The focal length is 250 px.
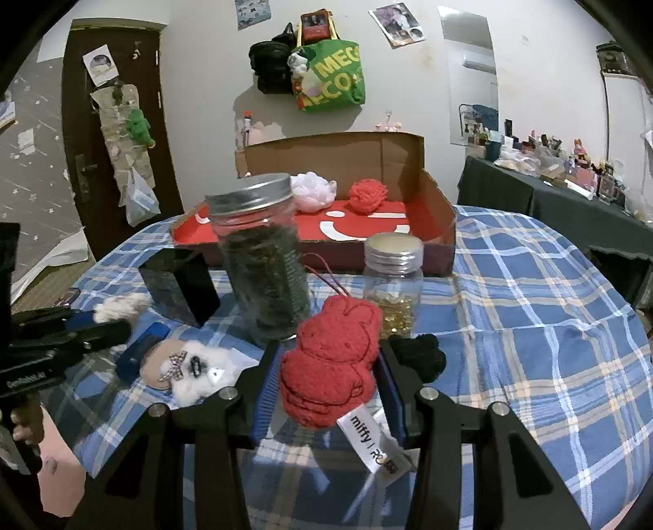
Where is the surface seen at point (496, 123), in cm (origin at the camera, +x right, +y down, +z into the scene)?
(91.1, -86.1, 90.7)

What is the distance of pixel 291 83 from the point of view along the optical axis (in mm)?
902

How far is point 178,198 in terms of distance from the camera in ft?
4.83

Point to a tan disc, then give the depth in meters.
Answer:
(155, 365), 0.169 meters

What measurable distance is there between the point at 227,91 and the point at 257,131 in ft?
1.21

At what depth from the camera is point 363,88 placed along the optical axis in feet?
2.98

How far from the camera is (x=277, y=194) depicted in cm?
13.4

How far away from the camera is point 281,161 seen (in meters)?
0.46

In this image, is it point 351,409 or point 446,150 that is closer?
point 351,409

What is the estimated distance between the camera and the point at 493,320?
0.625 feet

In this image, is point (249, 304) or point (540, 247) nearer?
point (249, 304)

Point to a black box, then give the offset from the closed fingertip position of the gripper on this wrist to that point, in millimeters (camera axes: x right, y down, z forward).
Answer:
(178,285), offset (-131, -34, 62)

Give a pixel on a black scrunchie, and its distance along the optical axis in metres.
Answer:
(420, 355), 0.145 metres

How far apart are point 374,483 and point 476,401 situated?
0.282 ft

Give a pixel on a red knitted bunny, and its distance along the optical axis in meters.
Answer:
(333, 363), 0.099 meters

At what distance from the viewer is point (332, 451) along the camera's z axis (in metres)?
0.12

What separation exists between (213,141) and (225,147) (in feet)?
0.35

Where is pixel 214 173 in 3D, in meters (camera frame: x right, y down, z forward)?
(-0.719, -0.700, 1.372)

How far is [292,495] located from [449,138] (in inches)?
56.85

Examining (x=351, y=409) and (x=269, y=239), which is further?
(x=269, y=239)

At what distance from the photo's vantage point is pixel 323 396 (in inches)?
3.64
